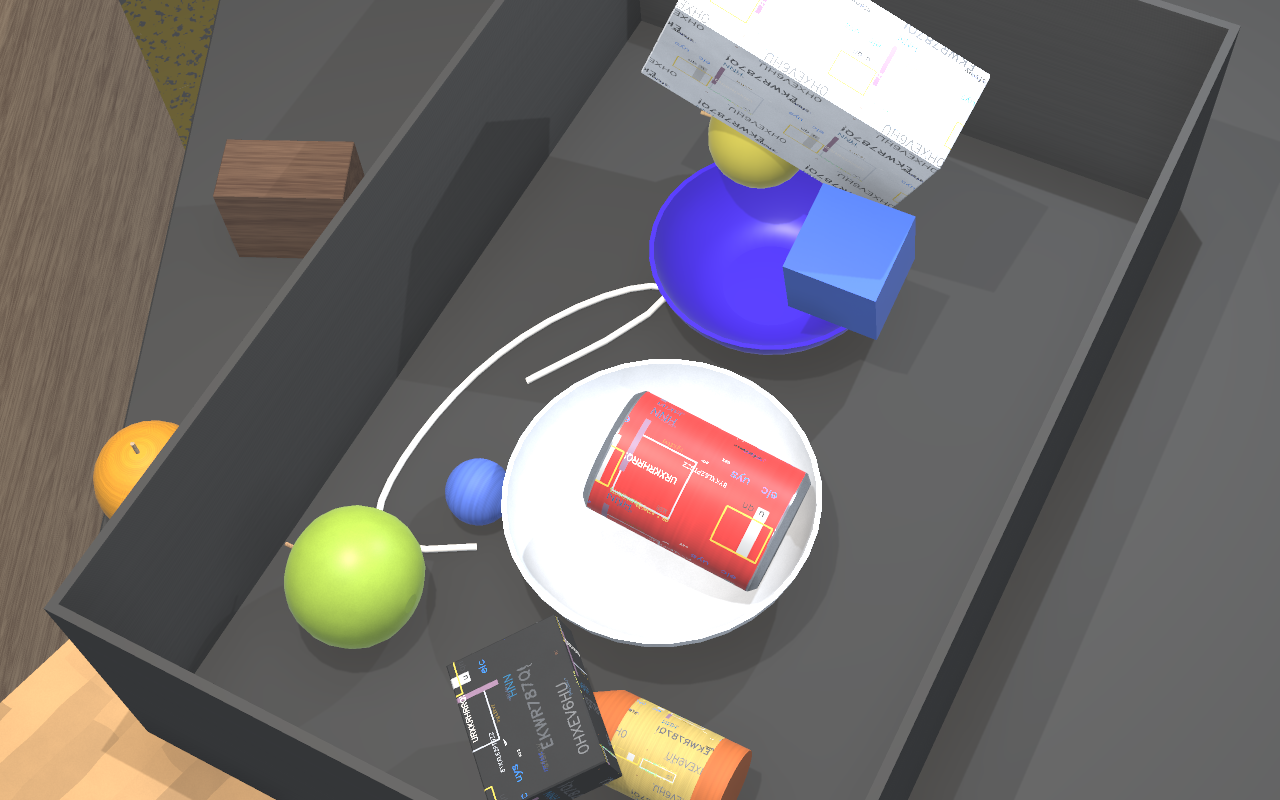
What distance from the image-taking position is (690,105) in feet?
3.99

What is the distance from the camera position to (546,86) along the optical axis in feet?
3.78

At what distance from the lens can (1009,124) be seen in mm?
1158

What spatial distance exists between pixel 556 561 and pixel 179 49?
1.43 m

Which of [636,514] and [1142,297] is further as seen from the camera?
[1142,297]

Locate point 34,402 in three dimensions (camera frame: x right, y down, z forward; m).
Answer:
(-0.576, 0.002, 1.679)

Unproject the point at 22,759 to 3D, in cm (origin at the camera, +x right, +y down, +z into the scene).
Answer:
(-35.0, 20.4, 100.2)

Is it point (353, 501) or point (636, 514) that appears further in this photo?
point (353, 501)

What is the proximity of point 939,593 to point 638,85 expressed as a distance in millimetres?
428

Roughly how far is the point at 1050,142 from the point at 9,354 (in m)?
0.98

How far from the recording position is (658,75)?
41.15 inches

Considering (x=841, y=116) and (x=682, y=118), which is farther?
(x=682, y=118)

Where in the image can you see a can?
(695, 489)

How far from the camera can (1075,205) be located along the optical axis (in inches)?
45.37

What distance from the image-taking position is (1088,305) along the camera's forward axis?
1.11 metres

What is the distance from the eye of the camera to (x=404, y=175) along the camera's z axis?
40.11 inches

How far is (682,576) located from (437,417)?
18.9cm

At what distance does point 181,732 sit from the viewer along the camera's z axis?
3.129 ft
